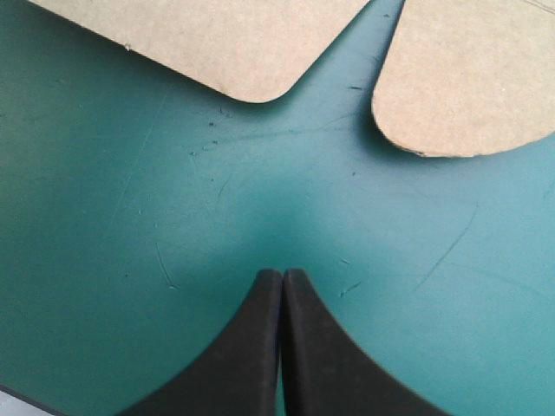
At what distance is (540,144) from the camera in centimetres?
18.8

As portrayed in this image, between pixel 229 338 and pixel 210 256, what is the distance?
0.108 metres

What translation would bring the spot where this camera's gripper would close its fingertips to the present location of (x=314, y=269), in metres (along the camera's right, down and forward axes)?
(0.015, 0.004, 0.066)

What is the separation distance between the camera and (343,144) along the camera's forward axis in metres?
0.189

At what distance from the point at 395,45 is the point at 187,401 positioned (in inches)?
6.39

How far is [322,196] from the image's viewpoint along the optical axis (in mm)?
189

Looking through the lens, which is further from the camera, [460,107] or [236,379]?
[460,107]

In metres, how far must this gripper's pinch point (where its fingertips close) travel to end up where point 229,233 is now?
0.071

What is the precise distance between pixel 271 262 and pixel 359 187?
5.1 cm

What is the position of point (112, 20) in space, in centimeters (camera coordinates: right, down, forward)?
(-6.4, -6.5, 16.9)

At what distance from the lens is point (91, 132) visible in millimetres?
190

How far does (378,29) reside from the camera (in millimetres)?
190

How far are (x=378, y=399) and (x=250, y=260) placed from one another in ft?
0.419

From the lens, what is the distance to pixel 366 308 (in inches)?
7.37

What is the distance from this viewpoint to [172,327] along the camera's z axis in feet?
0.617

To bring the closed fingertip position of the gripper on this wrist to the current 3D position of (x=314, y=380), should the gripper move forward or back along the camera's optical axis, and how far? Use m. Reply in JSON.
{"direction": "back", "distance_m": 0.054}

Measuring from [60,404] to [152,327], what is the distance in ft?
0.170

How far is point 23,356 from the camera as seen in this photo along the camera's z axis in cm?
18.8

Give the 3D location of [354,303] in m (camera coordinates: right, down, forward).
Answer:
(0.034, 0.051, 0.187)

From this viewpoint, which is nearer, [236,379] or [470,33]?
[236,379]

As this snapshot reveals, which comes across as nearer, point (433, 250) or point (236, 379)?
point (236, 379)

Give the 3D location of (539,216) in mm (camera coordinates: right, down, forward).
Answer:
(114, 12, 188)

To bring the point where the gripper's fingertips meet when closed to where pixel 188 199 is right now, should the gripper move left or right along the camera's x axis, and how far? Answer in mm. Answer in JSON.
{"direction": "left", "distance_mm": 40}

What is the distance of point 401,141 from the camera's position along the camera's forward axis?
16.8cm

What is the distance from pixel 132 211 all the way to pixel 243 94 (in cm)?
7.2
